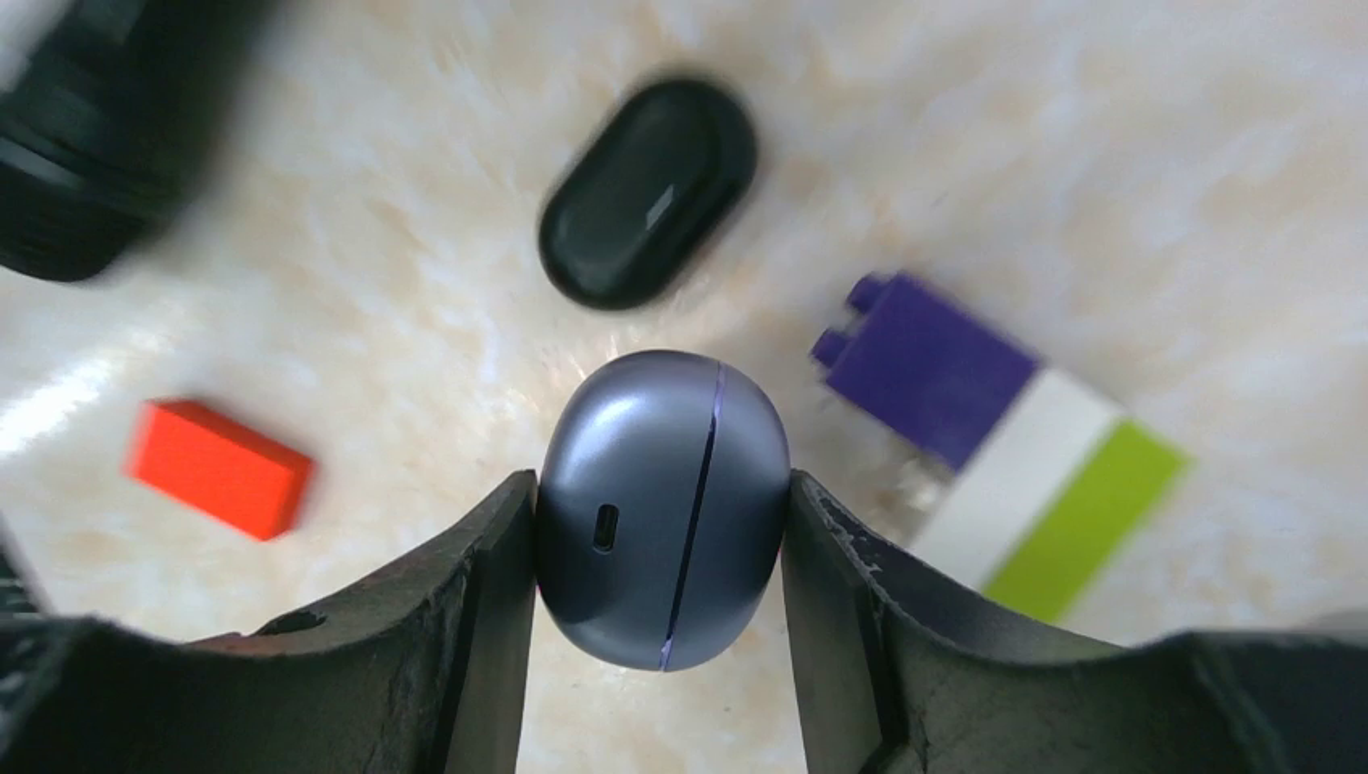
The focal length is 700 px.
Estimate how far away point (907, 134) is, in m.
0.194
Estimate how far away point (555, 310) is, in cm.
21.3
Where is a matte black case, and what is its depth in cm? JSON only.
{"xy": [657, 181], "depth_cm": 18.3}
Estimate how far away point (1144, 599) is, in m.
0.195
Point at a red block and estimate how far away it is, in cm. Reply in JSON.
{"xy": [229, 471], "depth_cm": 22.0}
